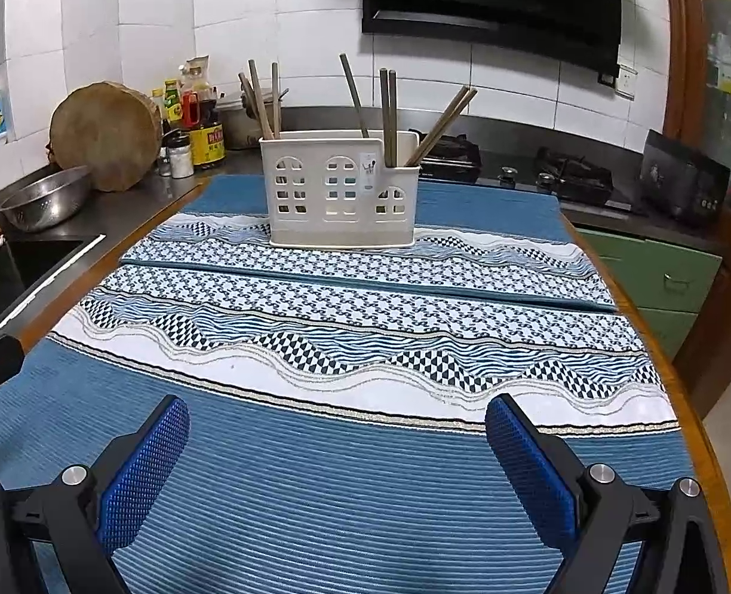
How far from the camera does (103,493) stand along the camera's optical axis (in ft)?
0.19

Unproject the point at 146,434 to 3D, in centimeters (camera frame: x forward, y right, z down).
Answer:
(8.1, -5.8, 3.7)

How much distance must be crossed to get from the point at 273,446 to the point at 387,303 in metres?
0.19

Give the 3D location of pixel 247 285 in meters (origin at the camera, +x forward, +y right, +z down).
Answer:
(0.401, -0.133, -0.012)

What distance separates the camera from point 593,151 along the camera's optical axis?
1088 millimetres

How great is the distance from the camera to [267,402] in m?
0.27

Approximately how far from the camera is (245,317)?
35.2 centimetres

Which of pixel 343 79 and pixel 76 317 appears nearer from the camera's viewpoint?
pixel 76 317

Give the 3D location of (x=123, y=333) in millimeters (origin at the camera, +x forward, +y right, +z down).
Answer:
(322, -251, 39)

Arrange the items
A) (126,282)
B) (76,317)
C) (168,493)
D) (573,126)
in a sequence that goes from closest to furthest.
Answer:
(168,493) < (76,317) < (126,282) < (573,126)

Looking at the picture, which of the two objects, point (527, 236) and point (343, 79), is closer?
point (527, 236)

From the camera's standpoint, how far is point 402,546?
0.18 meters

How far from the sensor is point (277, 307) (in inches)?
14.59

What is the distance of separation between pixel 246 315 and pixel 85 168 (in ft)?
2.62

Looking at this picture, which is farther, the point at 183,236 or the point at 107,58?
the point at 107,58

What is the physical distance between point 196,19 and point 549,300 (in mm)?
1424

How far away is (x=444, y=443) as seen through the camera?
24.8cm

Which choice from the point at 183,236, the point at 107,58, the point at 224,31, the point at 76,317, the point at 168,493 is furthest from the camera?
the point at 224,31

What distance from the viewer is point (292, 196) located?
43.5cm

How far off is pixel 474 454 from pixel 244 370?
0.650 feet

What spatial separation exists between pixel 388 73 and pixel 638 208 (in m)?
0.92

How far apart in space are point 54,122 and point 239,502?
1.07m

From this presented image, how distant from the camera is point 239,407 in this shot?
26.6 centimetres
